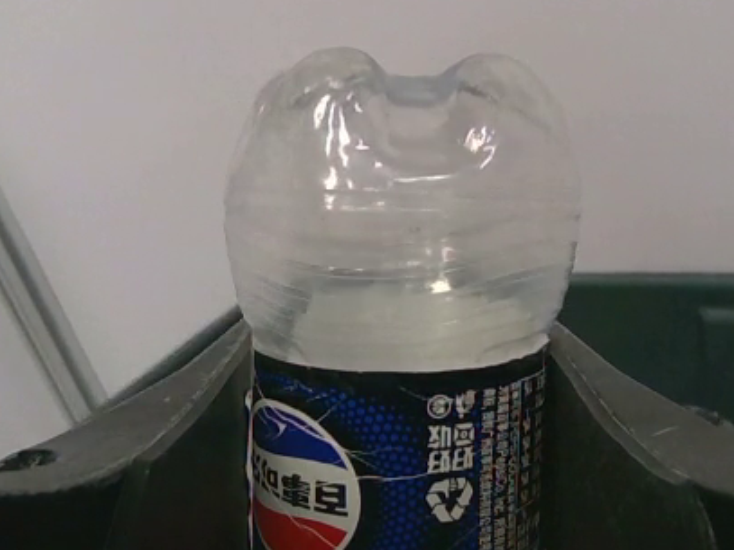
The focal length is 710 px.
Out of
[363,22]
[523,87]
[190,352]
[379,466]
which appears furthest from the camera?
[190,352]

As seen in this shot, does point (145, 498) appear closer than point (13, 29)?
Yes

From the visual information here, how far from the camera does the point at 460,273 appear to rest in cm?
10.8

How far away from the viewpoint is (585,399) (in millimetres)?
97

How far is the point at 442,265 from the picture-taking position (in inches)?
4.23

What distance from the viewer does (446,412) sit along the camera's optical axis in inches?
4.11

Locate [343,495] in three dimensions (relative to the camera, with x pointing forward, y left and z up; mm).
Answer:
(106, 3, -32)

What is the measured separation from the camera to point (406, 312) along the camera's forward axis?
0.11m

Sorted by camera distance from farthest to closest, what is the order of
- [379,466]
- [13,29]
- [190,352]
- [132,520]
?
[13,29], [190,352], [379,466], [132,520]

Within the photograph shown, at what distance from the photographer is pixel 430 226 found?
107mm

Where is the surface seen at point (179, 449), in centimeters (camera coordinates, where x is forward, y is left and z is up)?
(8.5, 2.2, -2.1)

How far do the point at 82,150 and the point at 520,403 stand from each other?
470 millimetres

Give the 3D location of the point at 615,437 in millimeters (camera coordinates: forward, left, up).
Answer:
(83, -30, -19)

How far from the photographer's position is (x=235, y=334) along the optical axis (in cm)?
13.2

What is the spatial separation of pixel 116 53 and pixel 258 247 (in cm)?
38.3

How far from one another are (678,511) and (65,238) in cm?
58.0

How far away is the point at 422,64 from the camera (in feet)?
1.09

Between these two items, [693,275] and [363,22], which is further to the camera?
[363,22]

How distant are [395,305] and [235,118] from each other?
33.5 cm

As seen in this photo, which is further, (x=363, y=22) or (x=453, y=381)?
(x=363, y=22)

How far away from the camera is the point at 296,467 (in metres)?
0.11

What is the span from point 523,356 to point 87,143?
461 mm

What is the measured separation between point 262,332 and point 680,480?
0.07 metres
